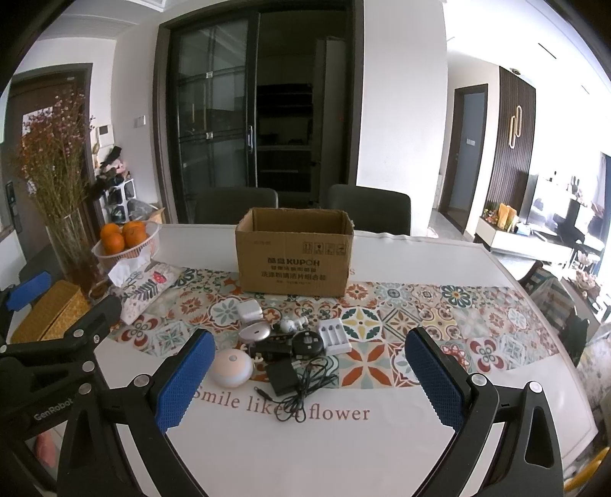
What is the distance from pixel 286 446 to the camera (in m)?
0.250

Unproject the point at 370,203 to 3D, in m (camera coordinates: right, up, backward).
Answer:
(0.262, 0.251, -0.955)

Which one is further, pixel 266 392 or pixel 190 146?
pixel 190 146

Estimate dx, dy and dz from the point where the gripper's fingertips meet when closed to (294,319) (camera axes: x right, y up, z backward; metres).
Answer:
(-0.030, -0.075, -0.333)

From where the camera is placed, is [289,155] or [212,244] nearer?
[212,244]

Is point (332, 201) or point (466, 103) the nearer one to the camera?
point (332, 201)

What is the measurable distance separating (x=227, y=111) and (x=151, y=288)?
152.8 centimetres

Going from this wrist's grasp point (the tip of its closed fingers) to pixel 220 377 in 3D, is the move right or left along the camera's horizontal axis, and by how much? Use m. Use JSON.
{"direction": "left", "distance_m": 0.138}

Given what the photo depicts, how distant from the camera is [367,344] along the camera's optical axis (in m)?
0.412

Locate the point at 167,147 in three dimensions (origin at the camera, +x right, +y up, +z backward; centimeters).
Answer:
(-116.5, 94.8, -150.7)

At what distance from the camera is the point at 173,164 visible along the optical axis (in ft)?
5.271

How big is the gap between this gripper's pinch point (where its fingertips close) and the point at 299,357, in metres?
0.269

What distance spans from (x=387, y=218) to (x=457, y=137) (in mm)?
3344

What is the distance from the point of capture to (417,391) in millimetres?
318

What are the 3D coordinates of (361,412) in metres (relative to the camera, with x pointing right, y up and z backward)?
(0.078, -0.223, -0.297)

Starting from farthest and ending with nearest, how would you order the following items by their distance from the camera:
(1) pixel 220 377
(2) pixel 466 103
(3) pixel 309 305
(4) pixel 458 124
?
(4) pixel 458 124
(2) pixel 466 103
(3) pixel 309 305
(1) pixel 220 377

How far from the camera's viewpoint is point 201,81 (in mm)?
1248

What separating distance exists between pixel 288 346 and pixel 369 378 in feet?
0.478

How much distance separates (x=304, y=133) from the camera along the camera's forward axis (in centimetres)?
256.3

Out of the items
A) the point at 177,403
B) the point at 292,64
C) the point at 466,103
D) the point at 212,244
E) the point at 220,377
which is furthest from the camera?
the point at 466,103

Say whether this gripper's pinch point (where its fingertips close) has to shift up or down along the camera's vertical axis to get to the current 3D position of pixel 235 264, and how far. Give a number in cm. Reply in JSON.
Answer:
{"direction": "up", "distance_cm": 3.3}

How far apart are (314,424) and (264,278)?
302mm

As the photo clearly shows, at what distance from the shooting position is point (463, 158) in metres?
2.958

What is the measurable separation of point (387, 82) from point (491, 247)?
79.68 inches

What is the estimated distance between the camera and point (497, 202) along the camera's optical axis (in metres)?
2.117

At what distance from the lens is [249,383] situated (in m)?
0.335

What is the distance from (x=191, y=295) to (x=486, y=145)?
3187 millimetres
